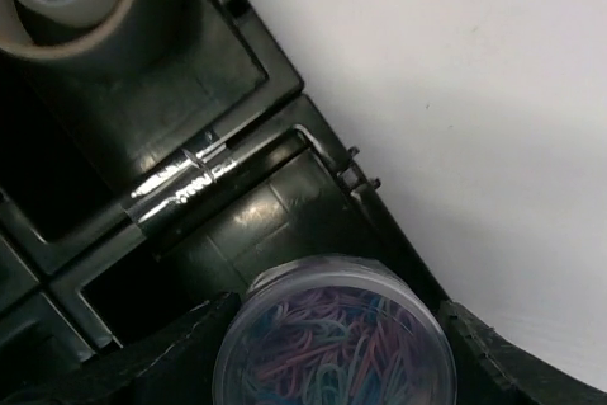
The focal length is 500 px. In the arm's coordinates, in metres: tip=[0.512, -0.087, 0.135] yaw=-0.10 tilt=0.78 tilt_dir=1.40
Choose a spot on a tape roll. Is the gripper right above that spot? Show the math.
Tape roll: at (86, 6)
Going straight down, the gripper lands at: (338, 309)
Error right in the picture ≈ -0.113 m
Error up in the picture ≈ 0.120 m
Picture right, in the arm's axes = (cos(yaw), sin(yaw)) = (cos(-0.10), sin(-0.10)) = (0.995, -0.100)
Picture up, in the arm's axes = (-sin(yaw), cos(yaw)) = (0.100, 0.995)
Move = error right × picture right + error up × picture up = -0.113 × (0.995, -0.100) + 0.120 × (0.100, 0.995) = (-0.100, 0.131) m
Target = tip + move = (0.512, -0.087) + (-0.100, 0.131) = (0.412, 0.044) m
Length of the move = √((-0.100)² + 0.131²) = 0.165 m
Lined up (within 0.02 m)? 0.165 ≥ 0.02, so no
